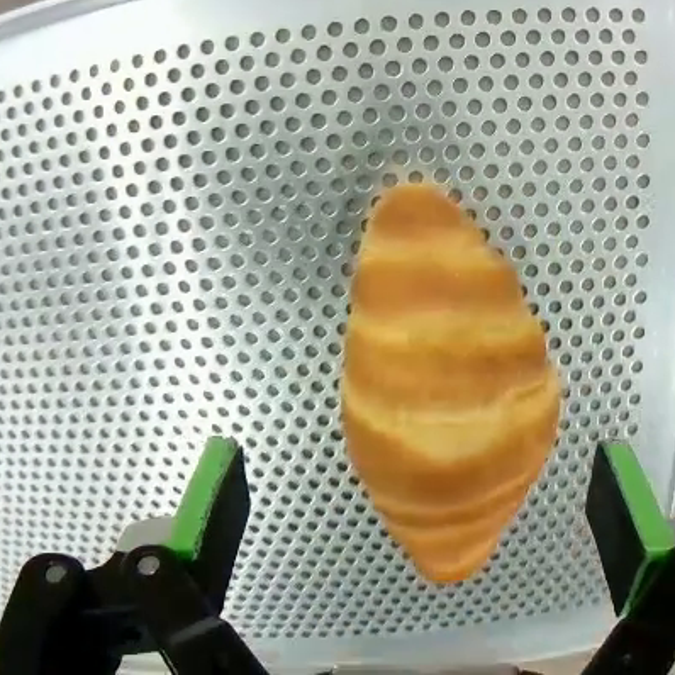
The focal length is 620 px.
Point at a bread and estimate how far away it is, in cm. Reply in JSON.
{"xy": [448, 379], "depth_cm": 16.6}
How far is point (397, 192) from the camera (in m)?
0.176
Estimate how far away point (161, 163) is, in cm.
18.9
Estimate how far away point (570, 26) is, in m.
0.180
